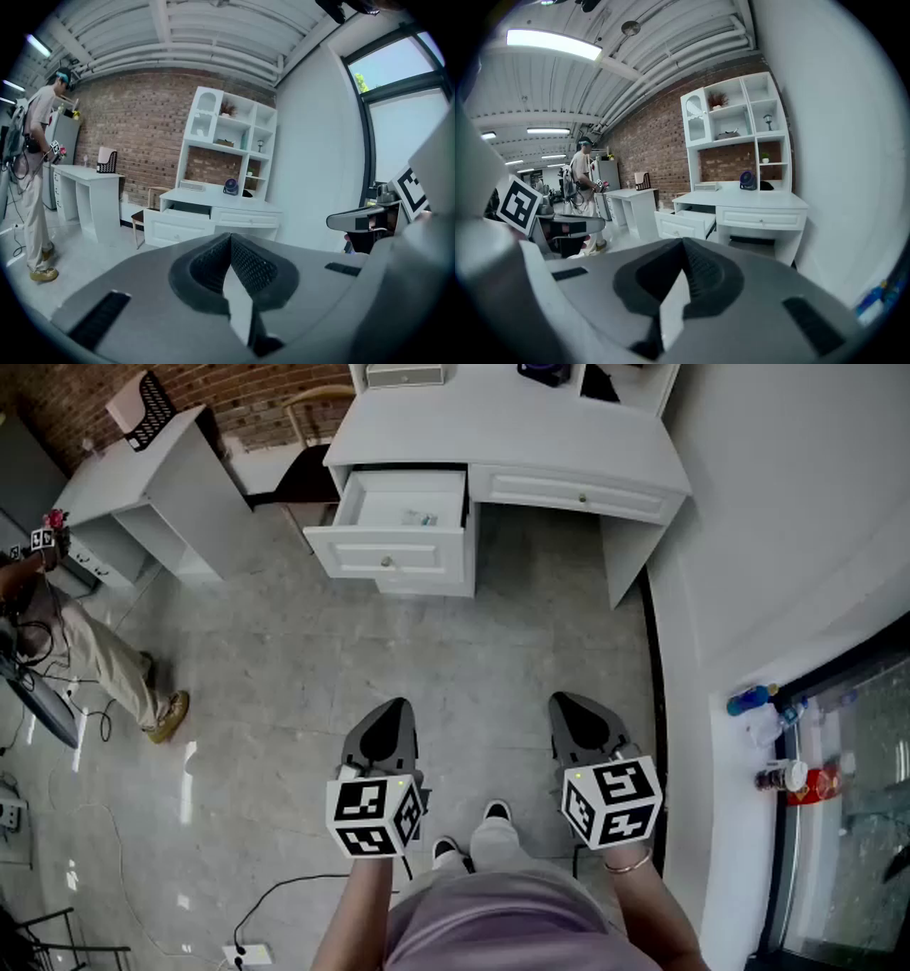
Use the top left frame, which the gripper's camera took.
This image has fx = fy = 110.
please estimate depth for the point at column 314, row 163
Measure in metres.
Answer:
0.849 metres
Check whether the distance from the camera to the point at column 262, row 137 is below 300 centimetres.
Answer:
Yes
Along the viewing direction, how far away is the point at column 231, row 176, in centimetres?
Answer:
145.2 centimetres
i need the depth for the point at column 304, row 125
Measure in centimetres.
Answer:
97.4 centimetres
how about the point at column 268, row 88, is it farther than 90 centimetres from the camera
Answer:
Yes
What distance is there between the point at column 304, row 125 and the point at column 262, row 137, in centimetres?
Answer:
54.2 centimetres
